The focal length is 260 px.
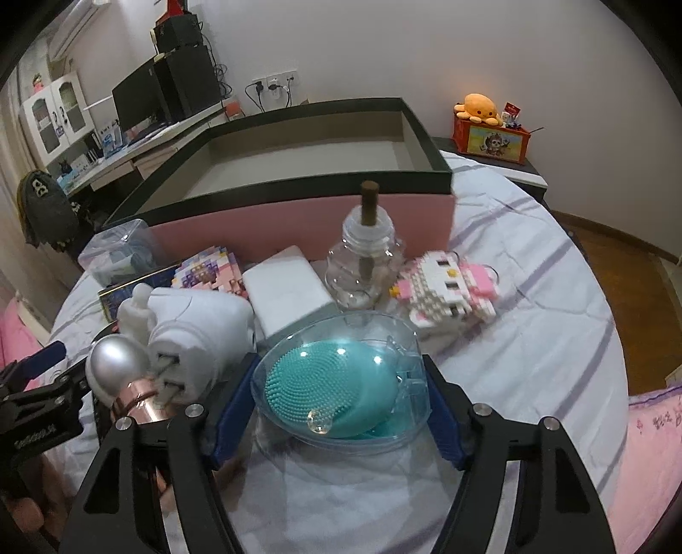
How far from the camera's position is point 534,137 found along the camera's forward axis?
2.847 feet

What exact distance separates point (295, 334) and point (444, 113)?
1.320 meters

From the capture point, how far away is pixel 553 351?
0.105 metres

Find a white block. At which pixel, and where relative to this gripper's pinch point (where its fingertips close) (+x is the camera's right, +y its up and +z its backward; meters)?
(290, 294), offset (-0.024, 0.035, -0.004)

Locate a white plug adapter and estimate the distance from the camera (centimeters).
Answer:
(196,324), 9.5 centimeters

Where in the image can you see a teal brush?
(337, 396)

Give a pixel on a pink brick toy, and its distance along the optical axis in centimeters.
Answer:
(452, 290), 11.6 centimeters

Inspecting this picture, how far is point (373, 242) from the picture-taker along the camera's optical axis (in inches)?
4.56

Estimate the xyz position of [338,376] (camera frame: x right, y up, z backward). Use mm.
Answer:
(1, -30, -90)

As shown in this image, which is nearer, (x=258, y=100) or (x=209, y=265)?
(x=209, y=265)

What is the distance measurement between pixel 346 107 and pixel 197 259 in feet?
0.869

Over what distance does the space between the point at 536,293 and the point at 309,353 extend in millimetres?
141

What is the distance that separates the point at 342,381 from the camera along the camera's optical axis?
0.290ft

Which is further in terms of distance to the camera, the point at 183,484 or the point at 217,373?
the point at 217,373

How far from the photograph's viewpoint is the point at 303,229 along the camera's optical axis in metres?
0.155

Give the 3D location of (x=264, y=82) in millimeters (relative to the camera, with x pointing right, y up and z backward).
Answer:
(-359, 1047, -967)

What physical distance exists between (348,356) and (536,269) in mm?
144

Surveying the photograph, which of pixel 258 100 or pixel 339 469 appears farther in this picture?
pixel 258 100

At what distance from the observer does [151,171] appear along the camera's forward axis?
87.4 centimetres

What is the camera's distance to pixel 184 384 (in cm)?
8.6

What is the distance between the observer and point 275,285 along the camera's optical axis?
0.139 metres

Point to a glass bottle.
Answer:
[362,264]
